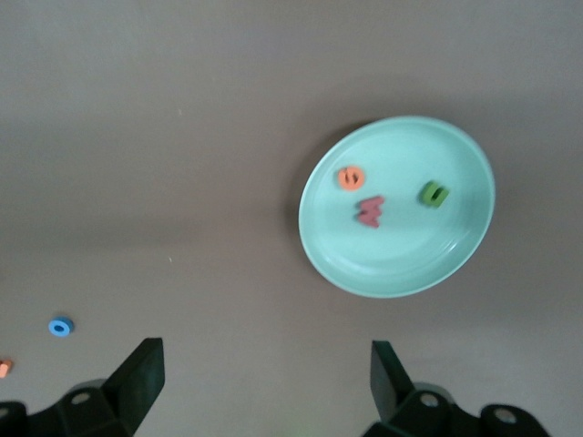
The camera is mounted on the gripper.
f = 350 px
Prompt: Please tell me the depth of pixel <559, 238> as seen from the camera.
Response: 40.4 centimetres.

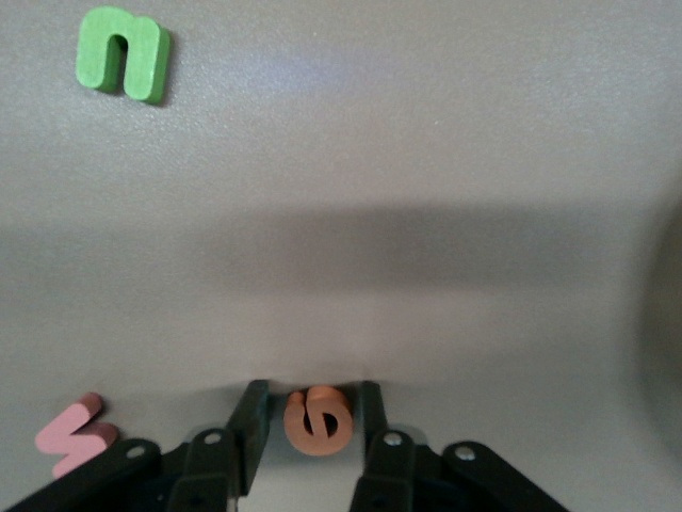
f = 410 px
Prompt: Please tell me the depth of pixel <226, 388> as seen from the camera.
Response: 15.5 centimetres.

